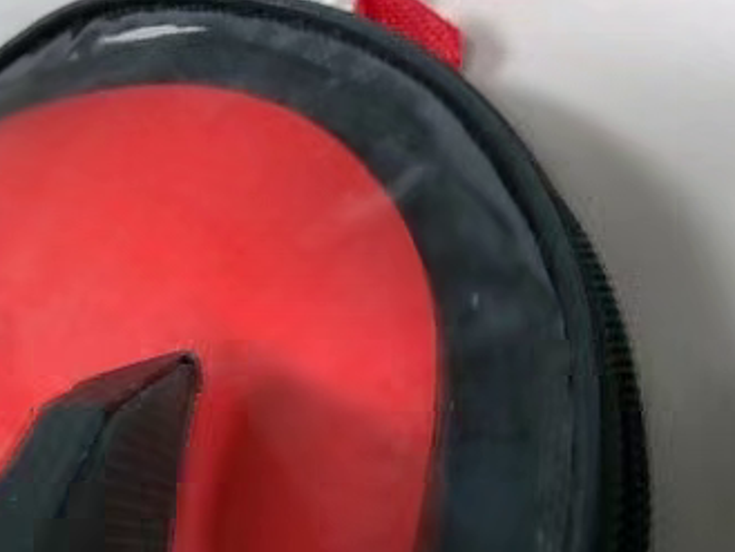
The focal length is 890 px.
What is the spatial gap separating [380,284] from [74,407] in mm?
44

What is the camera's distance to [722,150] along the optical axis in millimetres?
129

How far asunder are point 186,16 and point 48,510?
0.113 m

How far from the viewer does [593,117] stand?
0.141m

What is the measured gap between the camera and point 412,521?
0.313 feet

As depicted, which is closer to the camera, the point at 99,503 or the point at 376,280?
the point at 99,503

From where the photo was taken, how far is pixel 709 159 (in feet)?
0.423

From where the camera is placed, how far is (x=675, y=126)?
13.5 centimetres

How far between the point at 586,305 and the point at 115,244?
74 mm

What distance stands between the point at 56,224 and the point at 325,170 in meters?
0.049

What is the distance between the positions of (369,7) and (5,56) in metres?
0.073

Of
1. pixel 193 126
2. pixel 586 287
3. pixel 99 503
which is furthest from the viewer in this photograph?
pixel 193 126

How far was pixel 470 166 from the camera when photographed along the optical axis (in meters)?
0.113

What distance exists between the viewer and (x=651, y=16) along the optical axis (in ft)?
0.485

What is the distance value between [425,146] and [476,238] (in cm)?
1.8

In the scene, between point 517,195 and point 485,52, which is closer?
point 517,195

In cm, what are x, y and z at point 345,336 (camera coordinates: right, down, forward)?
(-0.3, 0.8, 11.0)

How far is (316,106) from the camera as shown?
0.134m

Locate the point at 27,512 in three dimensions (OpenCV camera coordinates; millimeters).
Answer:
(-26, 18, 66)

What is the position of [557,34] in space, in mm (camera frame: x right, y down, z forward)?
(33, -42, 153)

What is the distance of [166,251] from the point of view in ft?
0.435

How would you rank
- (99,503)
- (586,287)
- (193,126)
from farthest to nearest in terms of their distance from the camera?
(193,126), (586,287), (99,503)

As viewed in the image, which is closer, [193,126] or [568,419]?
[568,419]
